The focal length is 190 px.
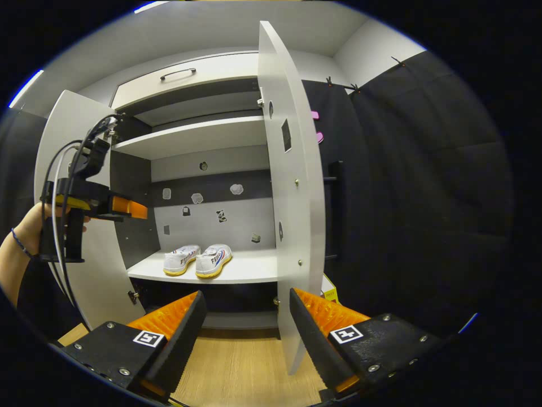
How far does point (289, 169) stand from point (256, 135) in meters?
0.398

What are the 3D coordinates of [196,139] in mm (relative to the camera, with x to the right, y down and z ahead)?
(-232, -238, 509)

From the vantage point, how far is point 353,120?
95.3 centimetres

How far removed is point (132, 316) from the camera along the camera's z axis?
33.0 centimetres

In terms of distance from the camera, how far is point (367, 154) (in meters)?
0.946

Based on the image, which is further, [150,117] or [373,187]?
[373,187]

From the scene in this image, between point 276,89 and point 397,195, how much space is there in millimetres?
937

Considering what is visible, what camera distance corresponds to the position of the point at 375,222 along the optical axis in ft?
3.040

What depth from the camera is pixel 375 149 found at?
91.8cm

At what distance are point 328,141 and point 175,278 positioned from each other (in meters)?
1.023

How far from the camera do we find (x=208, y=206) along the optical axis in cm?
68.3

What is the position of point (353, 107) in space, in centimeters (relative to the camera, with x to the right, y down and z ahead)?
(58.2, -72.0, 95.4)

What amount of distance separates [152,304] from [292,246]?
25.27 inches

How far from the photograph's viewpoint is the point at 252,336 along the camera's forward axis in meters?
0.485

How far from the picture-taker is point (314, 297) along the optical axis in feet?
0.412

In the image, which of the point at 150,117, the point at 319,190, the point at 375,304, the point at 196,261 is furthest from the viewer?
the point at 375,304

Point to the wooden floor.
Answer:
(243, 367)

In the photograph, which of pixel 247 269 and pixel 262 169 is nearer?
pixel 247 269
